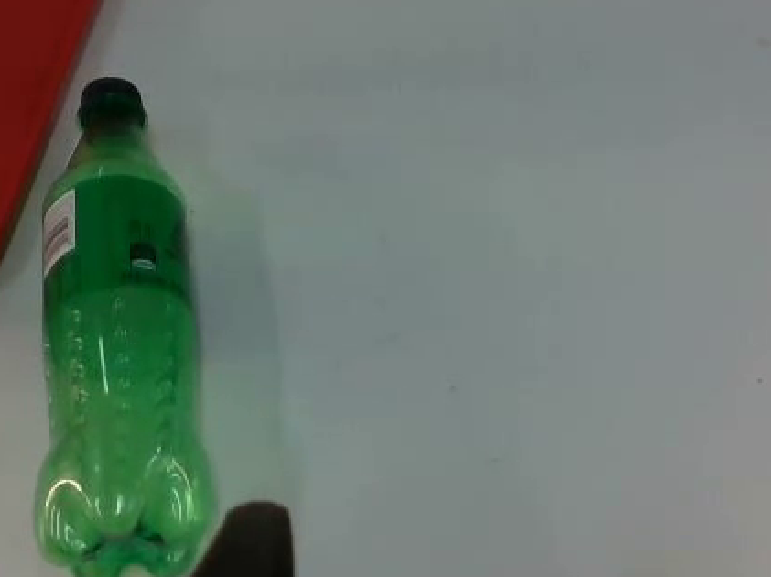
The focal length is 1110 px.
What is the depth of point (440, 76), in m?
0.579
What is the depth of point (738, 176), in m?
0.527
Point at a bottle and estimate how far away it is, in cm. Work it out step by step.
Position in the image: (125, 484)
Edge pixels: (44, 333), (196, 333)
Apparent size = 196 − 44 = 152 px
Actual size ≈ 5.7 cm
Distance from the camera = focal length × actual size / apparent size = 1110 × 5.7 / 152 = 41.6 cm
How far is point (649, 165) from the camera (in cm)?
53.3
